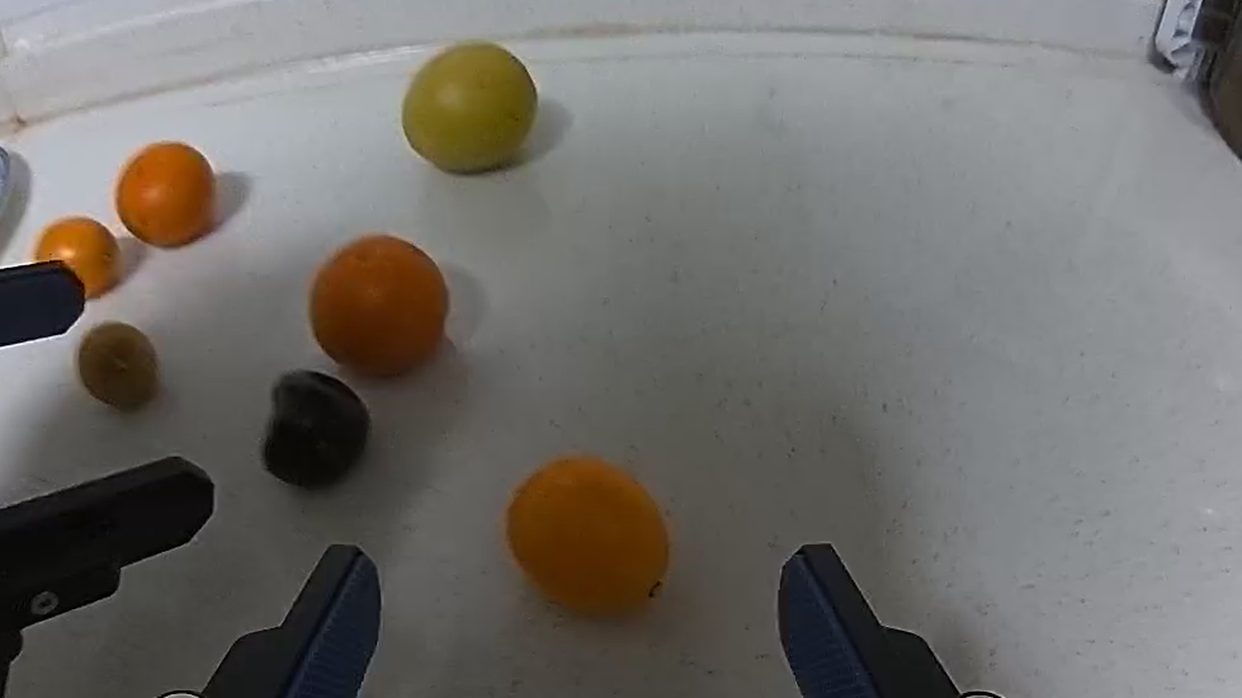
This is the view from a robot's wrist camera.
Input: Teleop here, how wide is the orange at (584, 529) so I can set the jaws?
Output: 1.5 inches
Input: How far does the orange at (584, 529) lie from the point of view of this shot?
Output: 6.3 inches
